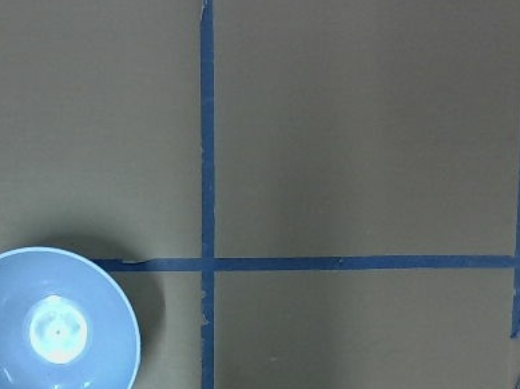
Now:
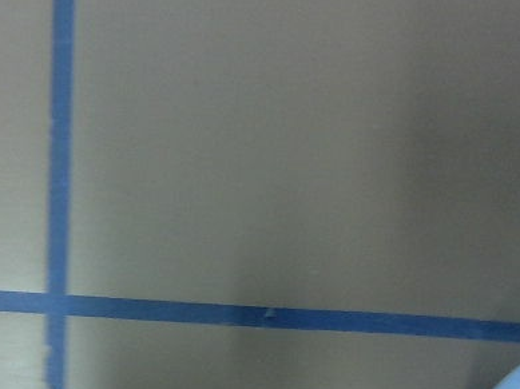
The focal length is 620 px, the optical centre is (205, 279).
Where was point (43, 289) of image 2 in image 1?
[200, 255]
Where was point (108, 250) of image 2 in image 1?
[239, 227]
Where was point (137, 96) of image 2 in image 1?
[251, 127]
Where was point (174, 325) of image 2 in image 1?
[284, 271]
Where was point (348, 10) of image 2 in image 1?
[381, 61]
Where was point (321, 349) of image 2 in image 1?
[378, 279]
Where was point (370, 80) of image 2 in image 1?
[399, 105]
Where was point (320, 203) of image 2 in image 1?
[371, 186]
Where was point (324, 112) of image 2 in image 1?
[370, 128]
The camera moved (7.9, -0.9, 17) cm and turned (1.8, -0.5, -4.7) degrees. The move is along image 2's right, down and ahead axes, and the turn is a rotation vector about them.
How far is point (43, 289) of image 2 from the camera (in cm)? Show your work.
Same point in image 1: (200, 255)
Lens distortion: small
With the camera's turn undone = (200, 255) rotated by (-1.8, 0.5, 4.7) degrees = (207, 274)
Shift in x = 207 - 43 = 164 px
Pixels from centre = 207 - 205 = 2 px
Depth = (focal length · move right - pixels from centre · move ahead) / shift = (620 · 7.9 - 2 · 17) / 164 = (4898 - 34) / 164 = 4864 / 164 = 29.7 cm
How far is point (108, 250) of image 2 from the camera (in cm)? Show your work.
Same point in image 1: (239, 227)
Lens distortion: small
With the camera's turn undone = (239, 227) rotated by (-1.8, 0.5, 4.7) degrees = (248, 250)
Shift in x = 248 - 108 = 140 px
Pixels from centre = 248 - 205 = 43 px
Depth = (focal length · move right - pixels from centre · move ahead) / shift = (620 · 7.9 - 43 · 17) / 140 = (4898 - 731) / 140 = 4167 / 140 = 29.8 cm
